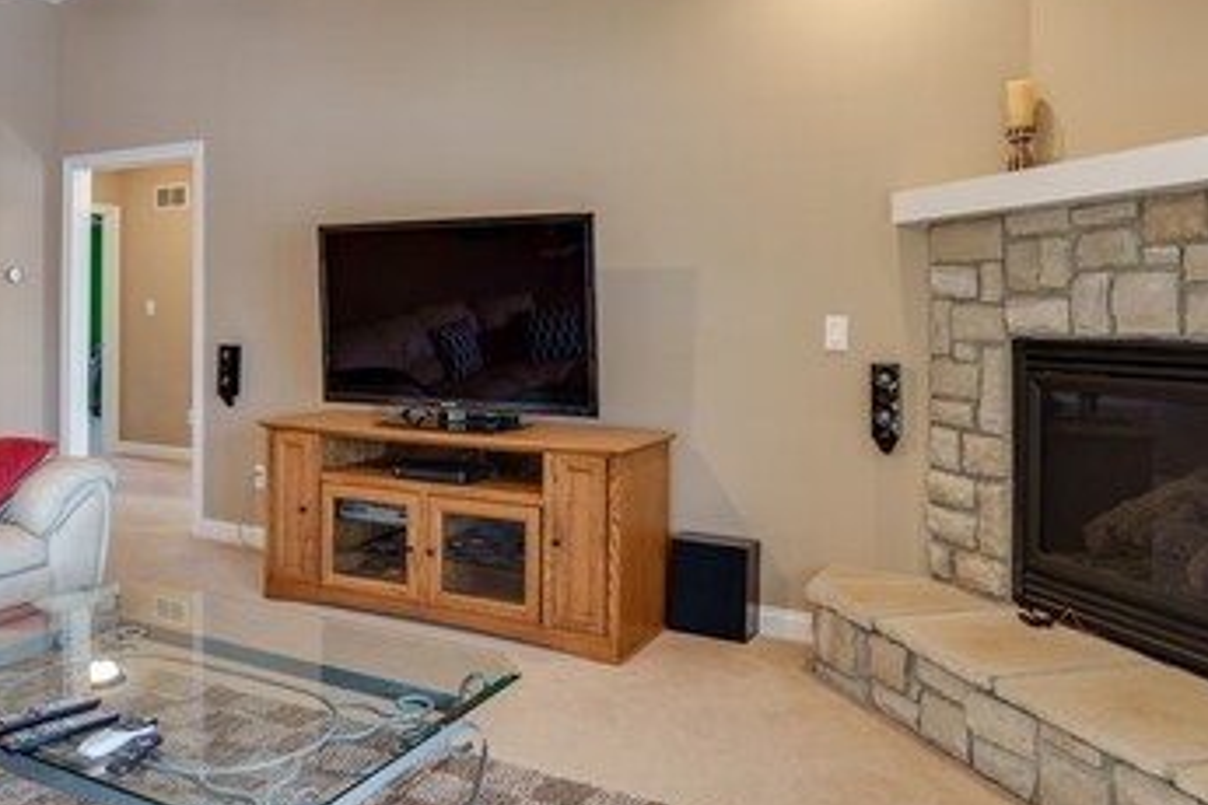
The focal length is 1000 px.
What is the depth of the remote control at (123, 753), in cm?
186.3
